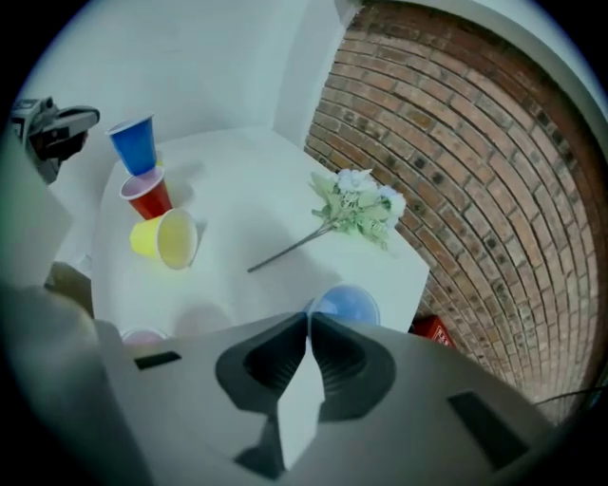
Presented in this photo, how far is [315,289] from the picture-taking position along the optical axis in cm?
20.1

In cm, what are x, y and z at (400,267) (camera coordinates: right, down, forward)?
(19.3, 5.5, 27.9)

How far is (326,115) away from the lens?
50.7cm

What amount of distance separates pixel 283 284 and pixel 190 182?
285 mm

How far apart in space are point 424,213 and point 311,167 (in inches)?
16.74

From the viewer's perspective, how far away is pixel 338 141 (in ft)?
1.764

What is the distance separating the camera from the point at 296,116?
521 millimetres

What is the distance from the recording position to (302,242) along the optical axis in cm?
23.7

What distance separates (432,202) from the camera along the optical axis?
1.302ft

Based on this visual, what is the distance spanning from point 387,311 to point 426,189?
439 millimetres

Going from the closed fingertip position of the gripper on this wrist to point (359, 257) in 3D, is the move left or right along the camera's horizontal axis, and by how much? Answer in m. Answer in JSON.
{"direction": "right", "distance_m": 0.097}

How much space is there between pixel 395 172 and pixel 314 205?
1.224 feet

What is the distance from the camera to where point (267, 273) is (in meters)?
0.193

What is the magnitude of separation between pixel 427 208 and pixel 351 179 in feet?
1.214

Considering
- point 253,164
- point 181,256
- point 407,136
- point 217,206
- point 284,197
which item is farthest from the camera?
point 407,136

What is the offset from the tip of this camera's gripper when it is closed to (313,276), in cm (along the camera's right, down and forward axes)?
(1.0, -0.1, 10.5)

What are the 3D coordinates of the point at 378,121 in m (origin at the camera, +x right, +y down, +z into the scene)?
(0.240, -0.433, 0.393)

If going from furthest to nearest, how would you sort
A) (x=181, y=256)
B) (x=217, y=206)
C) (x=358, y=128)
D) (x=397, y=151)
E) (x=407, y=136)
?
(x=358, y=128)
(x=397, y=151)
(x=407, y=136)
(x=217, y=206)
(x=181, y=256)

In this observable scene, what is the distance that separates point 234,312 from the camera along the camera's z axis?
0.152 m

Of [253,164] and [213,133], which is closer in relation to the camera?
[253,164]

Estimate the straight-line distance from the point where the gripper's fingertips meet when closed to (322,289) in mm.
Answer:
103

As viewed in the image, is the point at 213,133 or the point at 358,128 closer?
the point at 213,133

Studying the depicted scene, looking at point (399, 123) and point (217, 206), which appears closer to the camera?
point (217, 206)

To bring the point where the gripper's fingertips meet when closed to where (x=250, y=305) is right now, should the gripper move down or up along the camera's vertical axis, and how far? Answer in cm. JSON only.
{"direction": "down", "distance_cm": 2.7}

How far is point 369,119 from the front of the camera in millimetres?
410

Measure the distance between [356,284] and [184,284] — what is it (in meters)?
0.253

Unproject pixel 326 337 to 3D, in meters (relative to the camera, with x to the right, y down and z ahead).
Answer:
(0.010, 0.064, 0.086)
